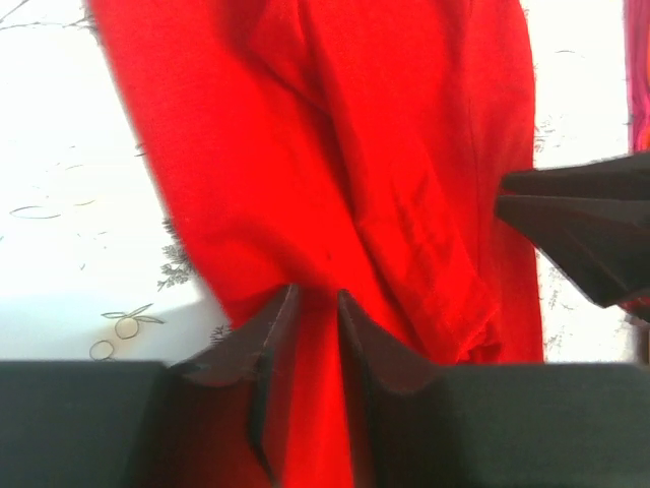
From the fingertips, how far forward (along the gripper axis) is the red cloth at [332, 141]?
4.6 centimetres along the approach axis.

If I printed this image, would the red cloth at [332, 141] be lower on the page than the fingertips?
No.

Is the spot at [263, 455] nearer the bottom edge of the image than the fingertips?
Yes.

